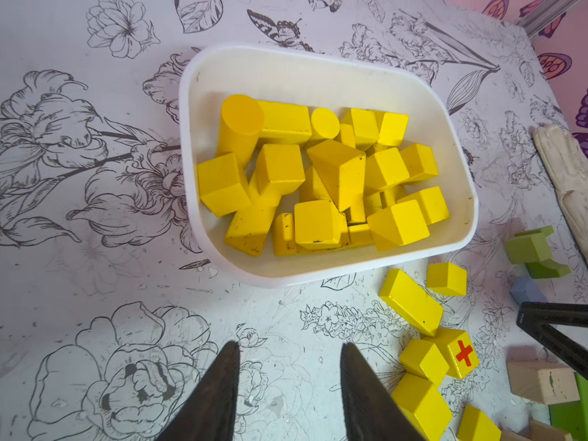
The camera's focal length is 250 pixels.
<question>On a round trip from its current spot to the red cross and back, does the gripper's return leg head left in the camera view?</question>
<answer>Yes</answer>
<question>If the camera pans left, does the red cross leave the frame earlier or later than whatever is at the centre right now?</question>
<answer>Earlier</answer>
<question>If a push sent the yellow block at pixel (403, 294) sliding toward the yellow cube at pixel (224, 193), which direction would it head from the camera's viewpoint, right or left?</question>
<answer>Left</answer>
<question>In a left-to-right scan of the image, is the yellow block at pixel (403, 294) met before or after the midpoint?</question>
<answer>After</answer>
